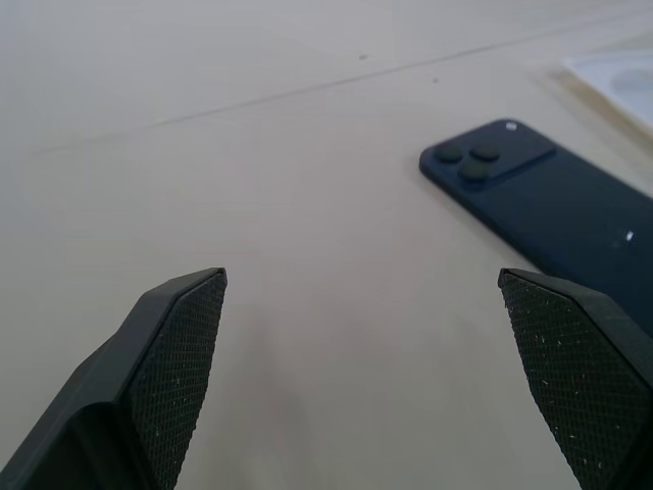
<question>Judging from the image, how far is the point at (454, 138) from the point at (598, 325)? I need it in centimeters.</question>
<answer>Estimated: 17.8 cm.</answer>
<question>Find the depth of the point at (636, 141). I need it in centimeters.</question>
<answer>About 23.6 cm from the camera.</answer>
<question>Work out how far the point at (548, 359) is from the camera's viewpoint. I need it in centimeters.</question>
<answer>8.1 cm from the camera.</answer>
<question>Which one is closer to the lens, the point at (454, 138) or the point at (155, 476), in this image?</question>
<answer>The point at (155, 476) is nearer the lens.</answer>
<question>17 cm — is the point at (598, 325) closer than that to the camera?</question>
<answer>Yes</answer>
